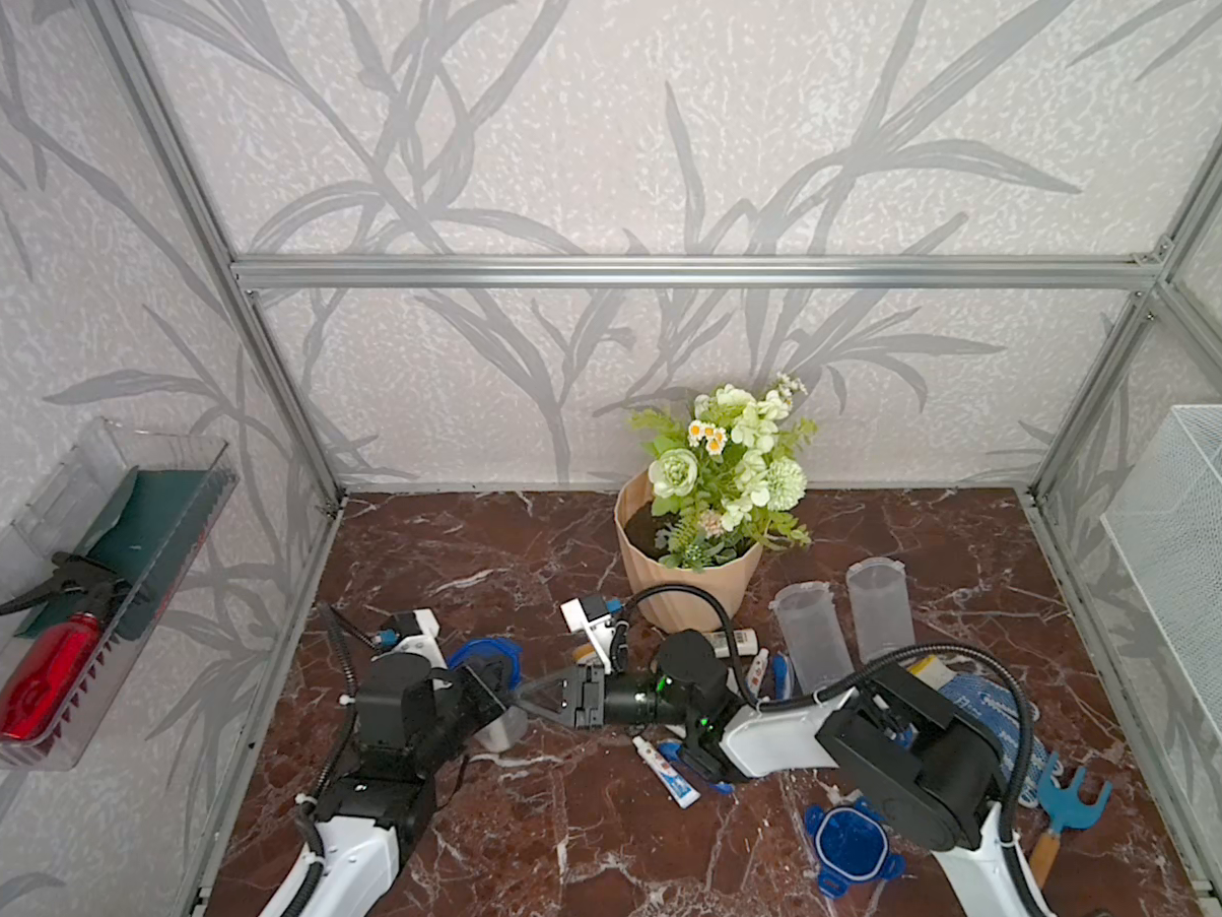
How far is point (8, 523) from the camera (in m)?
0.657
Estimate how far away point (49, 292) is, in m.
0.704
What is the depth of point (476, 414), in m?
1.164
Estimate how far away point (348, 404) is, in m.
1.143
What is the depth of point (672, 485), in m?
0.869
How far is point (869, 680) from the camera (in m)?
0.598
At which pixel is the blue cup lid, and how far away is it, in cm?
(852, 842), 86.5 cm
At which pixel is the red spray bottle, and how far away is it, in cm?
(39, 696), 59.0 cm
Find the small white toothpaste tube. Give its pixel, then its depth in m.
(687, 797), 0.900 m
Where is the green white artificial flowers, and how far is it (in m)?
(724, 482), 0.859 m
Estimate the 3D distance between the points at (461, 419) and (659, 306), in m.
0.362
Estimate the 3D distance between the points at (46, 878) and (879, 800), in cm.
76.6
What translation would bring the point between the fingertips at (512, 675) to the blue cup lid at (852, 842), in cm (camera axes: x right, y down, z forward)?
39.1, 19.5, 1.4
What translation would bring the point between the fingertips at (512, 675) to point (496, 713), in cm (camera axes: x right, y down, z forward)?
0.6, 2.0, -10.8
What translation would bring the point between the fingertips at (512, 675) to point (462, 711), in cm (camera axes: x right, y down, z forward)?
-2.6, 1.6, -11.7
